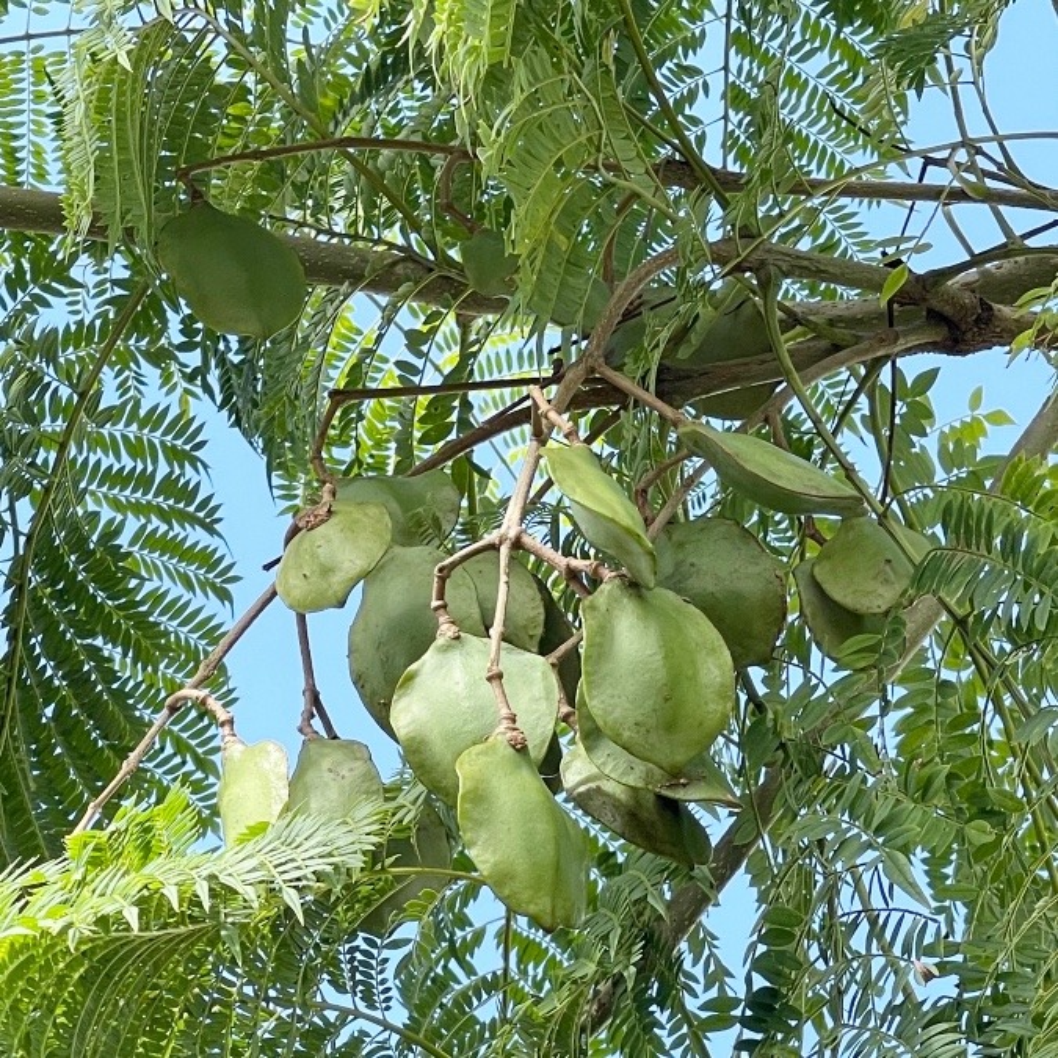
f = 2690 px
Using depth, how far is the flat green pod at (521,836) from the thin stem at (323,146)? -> 350 millimetres
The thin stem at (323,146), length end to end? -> 104 millimetres
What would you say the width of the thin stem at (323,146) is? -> 3 millimetres
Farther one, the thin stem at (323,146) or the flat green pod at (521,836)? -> the thin stem
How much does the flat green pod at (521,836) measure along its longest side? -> 55 millimetres
